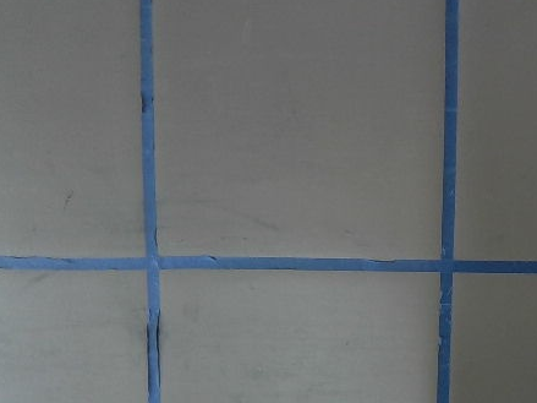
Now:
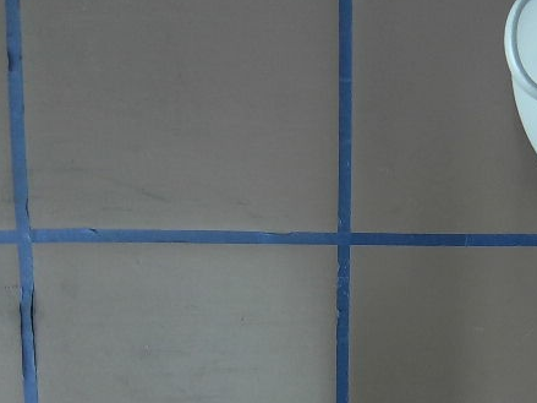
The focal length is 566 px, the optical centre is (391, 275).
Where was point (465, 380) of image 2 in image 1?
out of view
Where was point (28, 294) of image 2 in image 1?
[155, 316]
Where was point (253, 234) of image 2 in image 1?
[359, 262]
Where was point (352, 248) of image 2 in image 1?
[455, 275]
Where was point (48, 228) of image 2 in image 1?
[173, 255]
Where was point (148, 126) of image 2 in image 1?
[264, 160]
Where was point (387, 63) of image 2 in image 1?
[491, 92]
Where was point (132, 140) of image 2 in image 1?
[249, 173]
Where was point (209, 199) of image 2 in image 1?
[318, 228]
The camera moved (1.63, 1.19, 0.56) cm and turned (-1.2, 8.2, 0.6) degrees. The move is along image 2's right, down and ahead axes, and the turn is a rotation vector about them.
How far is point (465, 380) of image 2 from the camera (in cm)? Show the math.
Match in image 1: out of view, so can't triangulate
Depth ~ 46.7 cm
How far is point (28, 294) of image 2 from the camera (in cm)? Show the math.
Match in image 1: (155, 316)
Lens distortion: small
With the camera's turn undone = (155, 316) rotated by (1.2, -8.2, -0.6) degrees = (54, 310)
Disparity in x = 54 - 28 = 26 px
Pixels from centre = 54 - 391 = -337 px
Depth = (focal length * move right - pixels from centre * move ahead) / disparity = (566 * 1.63 - (-337) * 0.56) / 26 = (922.58 - (-188.72)) / 26 = 1111.3 / 26 = 42.7 cm
